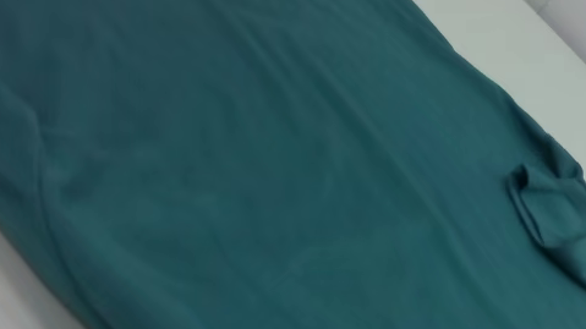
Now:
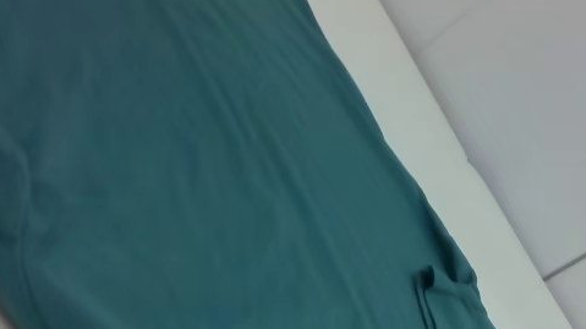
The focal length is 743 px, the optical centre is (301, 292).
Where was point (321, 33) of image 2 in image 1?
[440, 32]
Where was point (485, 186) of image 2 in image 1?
out of view
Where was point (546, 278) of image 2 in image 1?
out of view
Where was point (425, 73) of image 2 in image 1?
[557, 29]
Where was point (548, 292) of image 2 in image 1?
out of view
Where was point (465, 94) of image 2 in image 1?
out of view
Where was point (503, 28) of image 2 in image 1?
out of view
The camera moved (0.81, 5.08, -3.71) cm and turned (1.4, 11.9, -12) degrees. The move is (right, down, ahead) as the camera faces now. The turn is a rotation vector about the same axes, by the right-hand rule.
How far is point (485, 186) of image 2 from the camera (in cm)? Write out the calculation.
Same point in image 1: out of view, so can't triangulate
Depth ≈ 99.0 cm
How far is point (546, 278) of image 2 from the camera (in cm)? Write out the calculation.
Same point in image 1: out of view, so can't triangulate
Depth ≈ 95.7 cm
